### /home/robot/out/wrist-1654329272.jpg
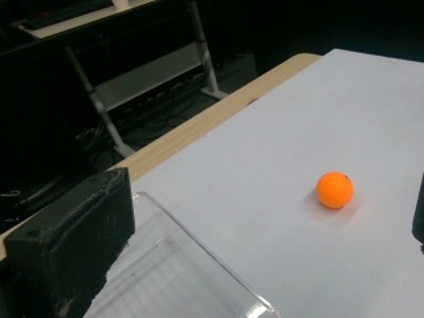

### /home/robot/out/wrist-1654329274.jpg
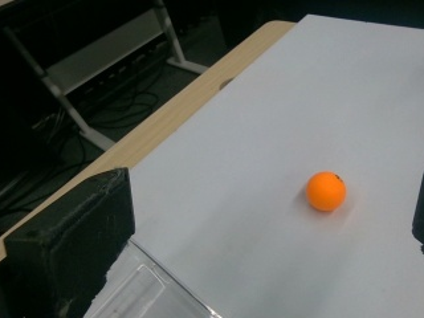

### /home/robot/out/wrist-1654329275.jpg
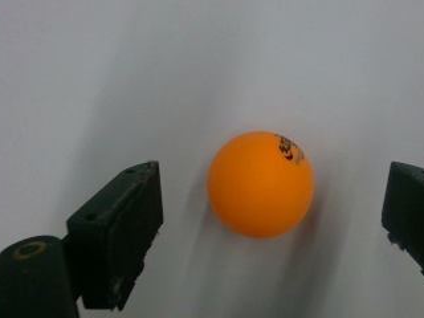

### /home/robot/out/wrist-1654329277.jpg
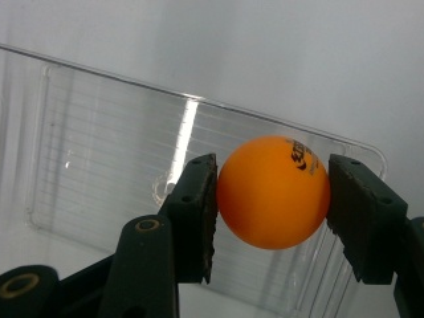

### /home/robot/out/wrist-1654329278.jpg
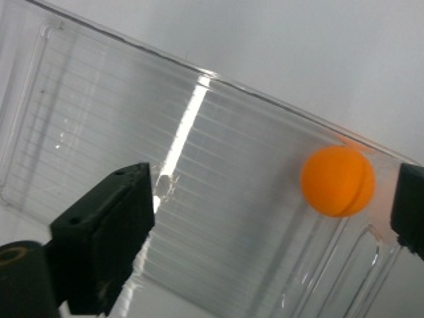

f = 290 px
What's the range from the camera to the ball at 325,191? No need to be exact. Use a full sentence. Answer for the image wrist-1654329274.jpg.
From the lens, the ball at 325,191 is about 11 inches away.
